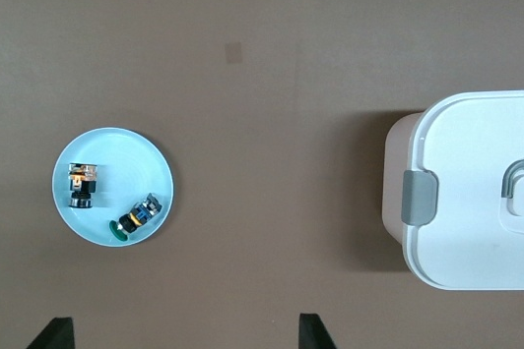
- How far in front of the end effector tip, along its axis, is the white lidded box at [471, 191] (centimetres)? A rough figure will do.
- 28 centimetres
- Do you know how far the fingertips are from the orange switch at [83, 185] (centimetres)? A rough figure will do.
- 44 centimetres
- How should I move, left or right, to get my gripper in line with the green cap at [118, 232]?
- left
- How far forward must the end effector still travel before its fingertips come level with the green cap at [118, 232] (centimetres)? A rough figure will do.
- 42 centimetres
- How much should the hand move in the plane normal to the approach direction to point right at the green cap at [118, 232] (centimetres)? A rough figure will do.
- left 13 centimetres and down 6 centimetres
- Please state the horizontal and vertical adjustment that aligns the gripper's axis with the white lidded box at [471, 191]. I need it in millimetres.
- right 308 millimetres and up 26 millimetres
